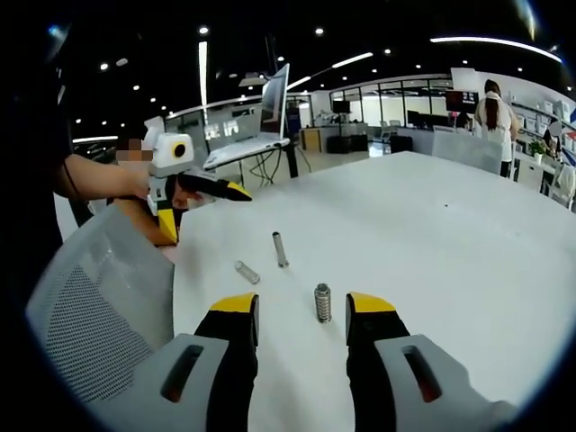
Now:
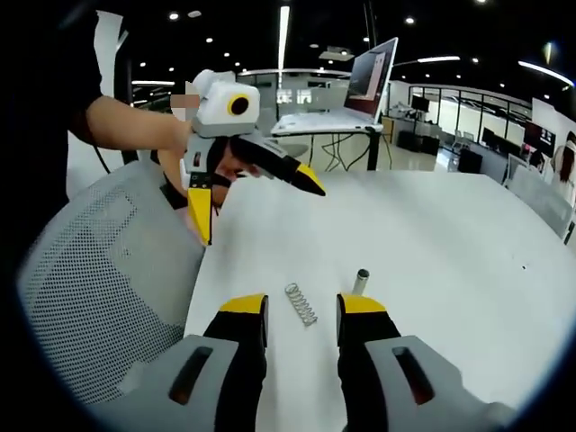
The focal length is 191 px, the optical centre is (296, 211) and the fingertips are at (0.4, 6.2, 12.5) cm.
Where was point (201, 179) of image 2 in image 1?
[165, 205]
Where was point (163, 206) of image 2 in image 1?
[137, 235]
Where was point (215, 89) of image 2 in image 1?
[161, 141]
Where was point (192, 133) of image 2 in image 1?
[150, 176]
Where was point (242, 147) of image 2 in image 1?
[185, 181]
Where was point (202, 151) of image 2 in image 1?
[160, 187]
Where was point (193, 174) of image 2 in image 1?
[158, 202]
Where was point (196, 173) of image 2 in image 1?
[160, 201]
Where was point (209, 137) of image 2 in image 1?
[163, 177]
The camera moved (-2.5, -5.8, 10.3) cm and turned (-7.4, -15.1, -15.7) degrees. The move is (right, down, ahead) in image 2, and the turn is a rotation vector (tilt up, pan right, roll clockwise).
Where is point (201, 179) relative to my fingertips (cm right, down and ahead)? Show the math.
In image 1: (165, 205)
Lens distortion: too large to triangulate
Estimated depth ≈ 15.3 cm
Right of the camera ≈ -8.4 cm
Down from the camera ≈ -2.9 cm
From the fingertips = (right, down, depth) - fingertips = (-8.4, -2.9, 15.3) - (0.4, 6.2, 12.5) = (-8.8, -9.1, 2.8) cm
Between the fingers? no
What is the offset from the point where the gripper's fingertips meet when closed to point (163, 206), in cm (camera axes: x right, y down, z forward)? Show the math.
In image 1: (137, 235)
Lens distortion: too large to triangulate
Estimated depth ≈ 21.8 cm
Right of the camera ≈ -18.4 cm
Down from the camera ≈ -0.7 cm
From the fingertips = (right, down, depth) - fingertips = (-18.4, -0.7, 21.8) - (0.4, 6.2, 12.5) = (-18.8, -6.9, 9.3) cm
Between the fingers? no
